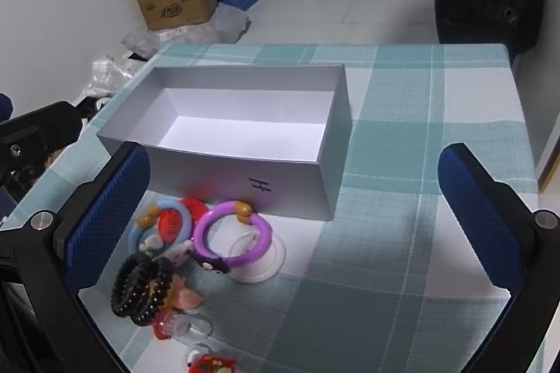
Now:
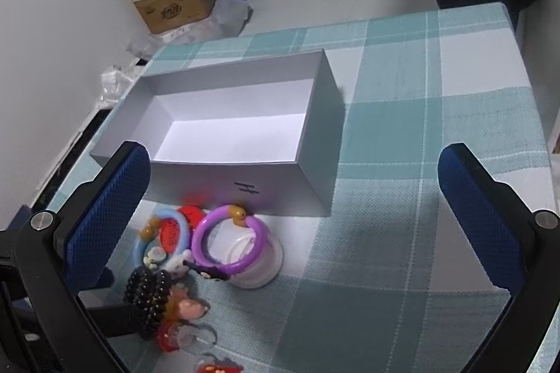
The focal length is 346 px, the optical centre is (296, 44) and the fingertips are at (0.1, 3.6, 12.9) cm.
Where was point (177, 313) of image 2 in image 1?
[174, 302]
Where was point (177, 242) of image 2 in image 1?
[178, 232]
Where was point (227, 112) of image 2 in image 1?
[235, 113]
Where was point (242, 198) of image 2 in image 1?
[249, 195]
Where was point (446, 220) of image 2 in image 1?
[443, 230]
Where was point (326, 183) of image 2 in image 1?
[333, 189]
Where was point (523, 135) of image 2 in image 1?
[515, 164]
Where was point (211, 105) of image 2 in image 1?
[221, 103]
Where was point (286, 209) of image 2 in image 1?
[291, 211]
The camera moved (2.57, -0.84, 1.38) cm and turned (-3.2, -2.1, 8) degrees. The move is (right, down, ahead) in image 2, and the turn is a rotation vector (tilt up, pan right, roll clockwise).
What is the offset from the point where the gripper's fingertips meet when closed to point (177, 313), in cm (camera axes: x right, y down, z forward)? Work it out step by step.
In image 1: (174, 302)
Lens distortion: too large to triangulate
Depth by eye ≈ 15.1 cm
Right of the camera ≈ -7.1 cm
Down from the camera ≈ 16.1 cm
Offset = (right, down, depth) − fingertips = (-7.1, 16.1, 15.1) − (0.1, 3.6, 12.9) = (-7.2, 12.5, 2.2) cm
Between the fingers? no
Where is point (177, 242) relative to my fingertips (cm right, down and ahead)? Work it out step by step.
In image 1: (178, 232)
Lens distortion: too large to triangulate
Depth by eye ≈ 19.9 cm
Right of the camera ≈ -8.1 cm
Down from the camera ≈ 13.6 cm
Offset = (right, down, depth) − fingertips = (-8.1, 13.6, 19.9) − (0.1, 3.6, 12.9) = (-8.2, 10.0, 7.0) cm
Between the fingers? no
